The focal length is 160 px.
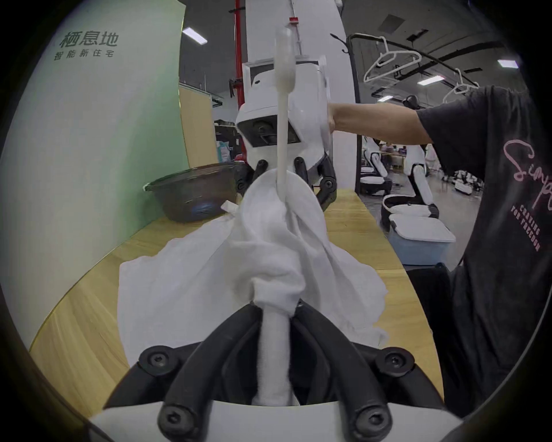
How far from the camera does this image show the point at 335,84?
3.512ft

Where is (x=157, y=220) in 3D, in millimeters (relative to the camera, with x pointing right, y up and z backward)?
(-492, 6, -563)

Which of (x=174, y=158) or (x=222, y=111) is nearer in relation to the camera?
(x=174, y=158)

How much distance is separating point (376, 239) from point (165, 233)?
1.978 ft

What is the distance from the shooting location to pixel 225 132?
2.13 metres

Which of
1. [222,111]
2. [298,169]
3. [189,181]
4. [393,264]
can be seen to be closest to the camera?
[298,169]

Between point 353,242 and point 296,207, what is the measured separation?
280mm

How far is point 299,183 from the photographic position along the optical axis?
112 mm

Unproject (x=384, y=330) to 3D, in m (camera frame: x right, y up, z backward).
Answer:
(0.144, -0.144, -0.153)

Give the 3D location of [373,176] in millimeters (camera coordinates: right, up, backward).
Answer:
(1790, 823, -2583)

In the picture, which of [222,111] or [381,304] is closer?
[381,304]

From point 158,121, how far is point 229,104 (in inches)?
198.92

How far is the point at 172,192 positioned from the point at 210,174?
129 mm

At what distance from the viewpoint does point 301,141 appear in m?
0.13

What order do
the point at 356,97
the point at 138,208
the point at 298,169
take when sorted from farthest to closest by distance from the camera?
the point at 356,97
the point at 138,208
the point at 298,169

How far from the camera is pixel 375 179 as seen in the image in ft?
8.30

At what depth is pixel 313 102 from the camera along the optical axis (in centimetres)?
12.2

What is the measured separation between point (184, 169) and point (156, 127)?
261 mm

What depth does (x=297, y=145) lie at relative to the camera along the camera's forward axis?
0.13 meters

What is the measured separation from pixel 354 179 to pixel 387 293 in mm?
1502

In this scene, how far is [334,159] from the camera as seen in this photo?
1.39 m

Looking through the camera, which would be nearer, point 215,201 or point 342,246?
point 342,246

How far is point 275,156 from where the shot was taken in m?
0.14
